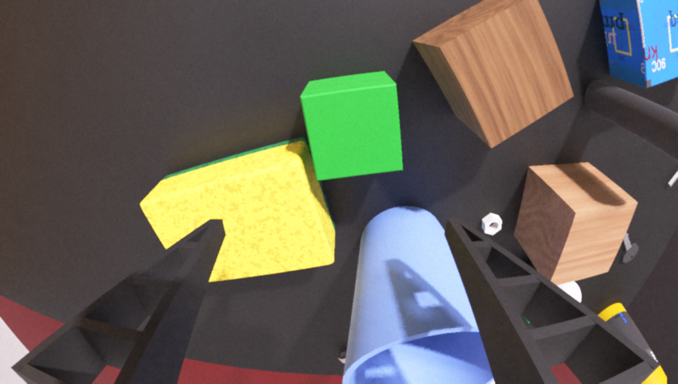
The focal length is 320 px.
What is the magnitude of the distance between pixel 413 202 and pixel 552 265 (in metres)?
0.100

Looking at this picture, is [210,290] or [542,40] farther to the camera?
[210,290]

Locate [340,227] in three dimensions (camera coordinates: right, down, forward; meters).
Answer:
(0.001, 0.024, 0.211)

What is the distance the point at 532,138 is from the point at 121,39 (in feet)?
0.877

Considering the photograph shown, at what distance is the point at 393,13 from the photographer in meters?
0.144

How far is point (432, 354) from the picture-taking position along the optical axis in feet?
0.550

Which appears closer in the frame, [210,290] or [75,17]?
[75,17]

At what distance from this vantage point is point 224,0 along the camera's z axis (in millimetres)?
140

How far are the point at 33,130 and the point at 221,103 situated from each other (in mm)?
187

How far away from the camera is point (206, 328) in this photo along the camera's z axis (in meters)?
0.276

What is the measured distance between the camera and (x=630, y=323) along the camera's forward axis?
241 millimetres

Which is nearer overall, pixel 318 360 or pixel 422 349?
pixel 422 349

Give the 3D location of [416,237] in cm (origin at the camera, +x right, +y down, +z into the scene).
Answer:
(4.2, 2.4, 16.6)

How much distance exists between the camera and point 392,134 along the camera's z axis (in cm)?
13.6

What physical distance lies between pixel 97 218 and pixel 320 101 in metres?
0.221

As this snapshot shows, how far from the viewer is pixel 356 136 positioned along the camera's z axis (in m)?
0.136

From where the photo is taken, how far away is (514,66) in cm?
10.9
